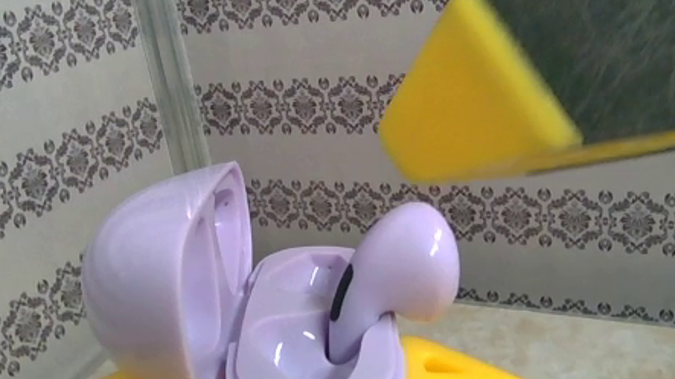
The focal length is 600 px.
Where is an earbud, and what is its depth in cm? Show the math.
Location: (404, 267)
Edge pixels: (333, 303), (455, 243)
Span in pixels = √((455 - 333)² + (303 - 243)²) = 136 px
Real span ≈ 1.7 cm
Distance from the camera = focal length · real span / span in pixels = 600 · 1.7 / 136 = 7.5 cm
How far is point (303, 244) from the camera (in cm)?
79.8
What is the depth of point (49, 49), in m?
0.623
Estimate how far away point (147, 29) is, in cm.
74.3
